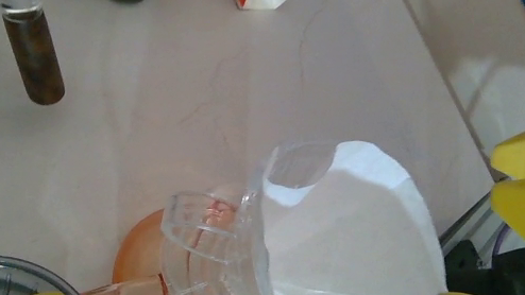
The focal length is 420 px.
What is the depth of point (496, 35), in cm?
62.7
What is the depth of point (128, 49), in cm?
34.2
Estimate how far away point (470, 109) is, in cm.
68.6
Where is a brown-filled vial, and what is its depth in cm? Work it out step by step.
Pixel: (26, 27)
Endpoints: (17, 62), (55, 51)
Size in pixels = sqrt((55 - 17)^2 + (62 - 51)^2) = 40 px
Real size: about 2.1 cm
Depth = focal length * real size / size in pixels = 420 * 2.1 / 40 = 22.1 cm
